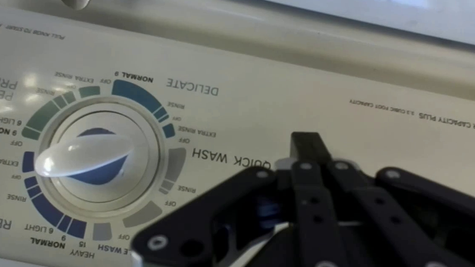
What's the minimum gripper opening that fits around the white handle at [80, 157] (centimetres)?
1.8 centimetres
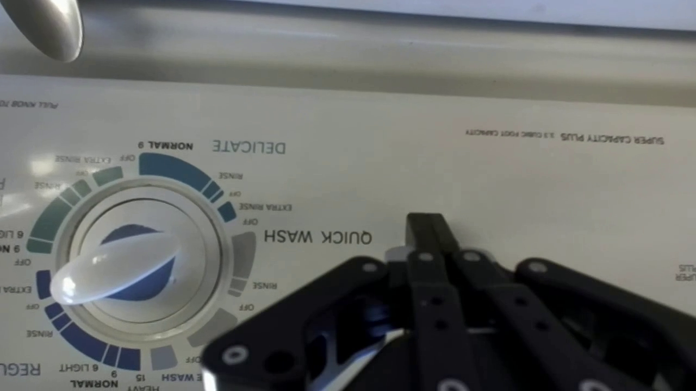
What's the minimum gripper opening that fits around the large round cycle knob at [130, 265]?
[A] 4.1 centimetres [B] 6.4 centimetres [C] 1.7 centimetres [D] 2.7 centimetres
[B] 6.4 centimetres
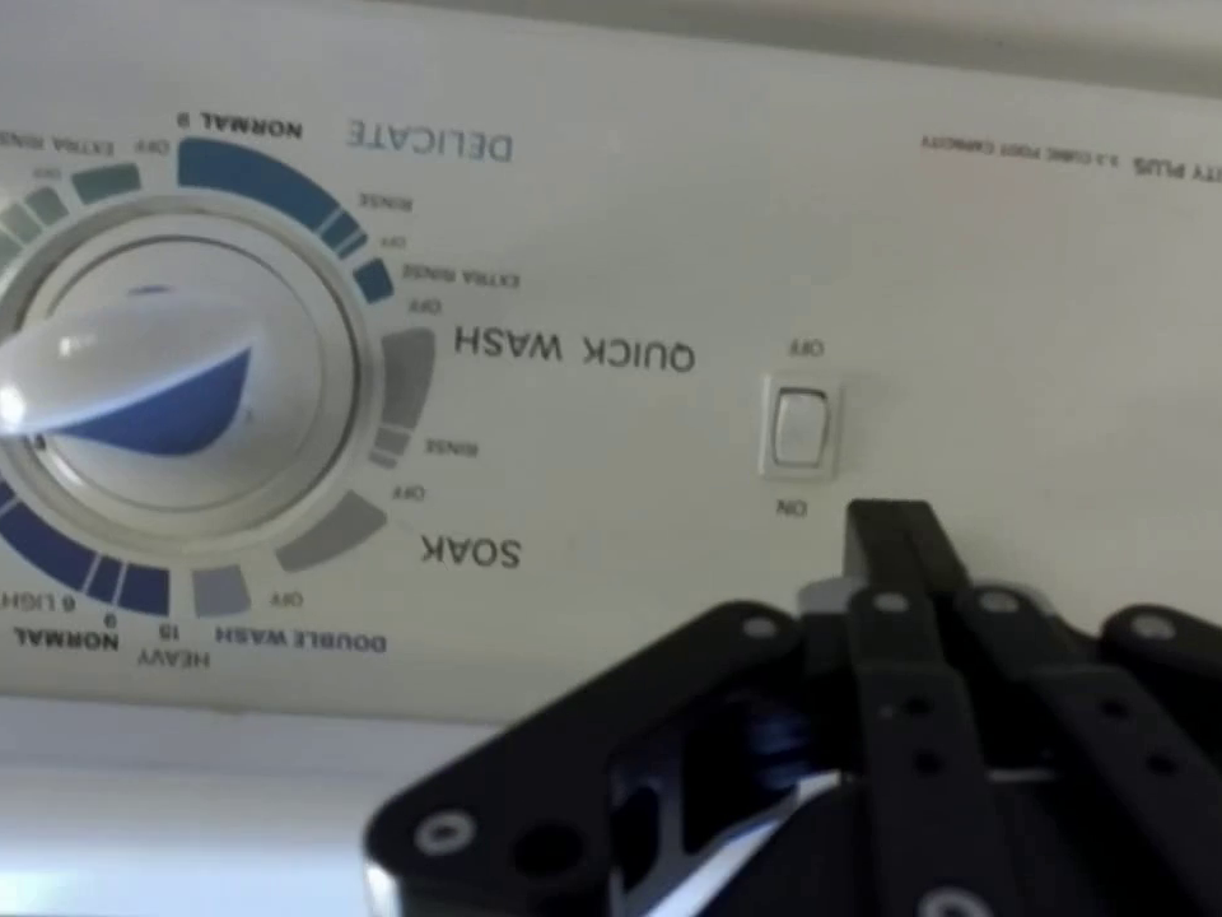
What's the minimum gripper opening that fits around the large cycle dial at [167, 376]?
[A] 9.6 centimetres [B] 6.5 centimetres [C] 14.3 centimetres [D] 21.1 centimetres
[B] 6.5 centimetres
